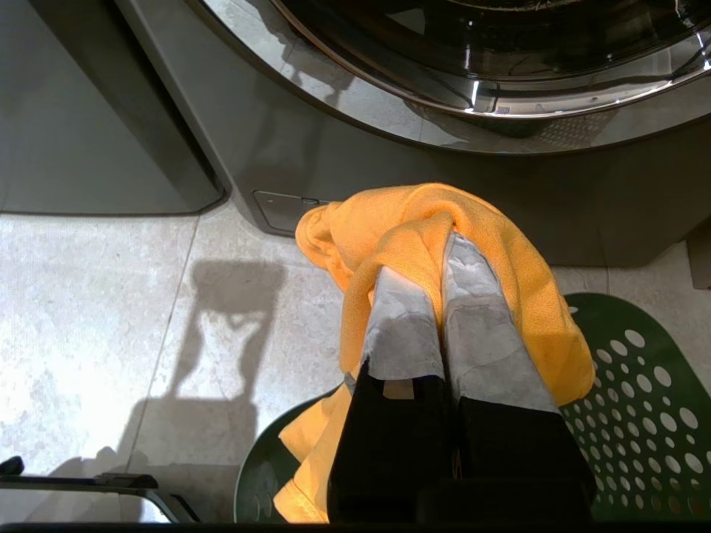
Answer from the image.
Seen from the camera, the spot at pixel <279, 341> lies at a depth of 72.6 cm.
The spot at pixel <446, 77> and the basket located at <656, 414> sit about 37.3 cm from each other.
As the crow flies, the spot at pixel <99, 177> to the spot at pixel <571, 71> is 62.4 cm.
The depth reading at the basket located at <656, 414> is 44.1 cm.
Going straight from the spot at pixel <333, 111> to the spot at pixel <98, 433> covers 55.7 cm.
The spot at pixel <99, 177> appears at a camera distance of 70.2 cm.
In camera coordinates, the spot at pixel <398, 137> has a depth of 47.5 cm.
